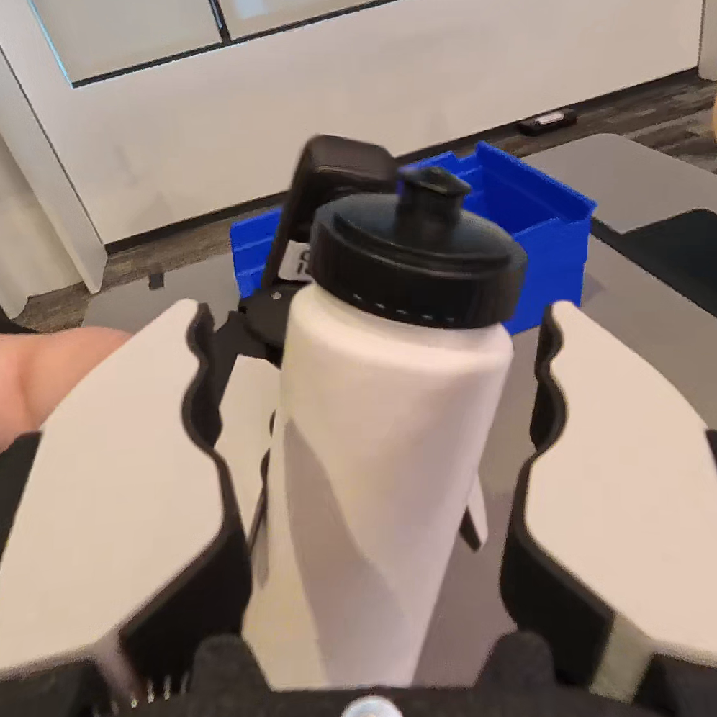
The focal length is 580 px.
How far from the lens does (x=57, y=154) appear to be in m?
2.670

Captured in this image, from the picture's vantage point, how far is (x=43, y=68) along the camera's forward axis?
2483 mm

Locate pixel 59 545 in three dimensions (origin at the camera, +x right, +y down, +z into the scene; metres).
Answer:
(-0.036, 0.023, 0.074)

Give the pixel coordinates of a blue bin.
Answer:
(534, 239)

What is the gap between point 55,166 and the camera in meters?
2.628

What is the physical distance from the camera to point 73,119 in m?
2.613

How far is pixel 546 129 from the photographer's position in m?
2.955

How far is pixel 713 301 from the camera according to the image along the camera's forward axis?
476 millimetres

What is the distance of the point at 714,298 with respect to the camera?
0.479 metres

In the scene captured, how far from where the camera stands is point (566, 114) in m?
2.929

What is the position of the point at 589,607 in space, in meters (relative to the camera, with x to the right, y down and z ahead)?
(0.026, 0.028, 0.065)
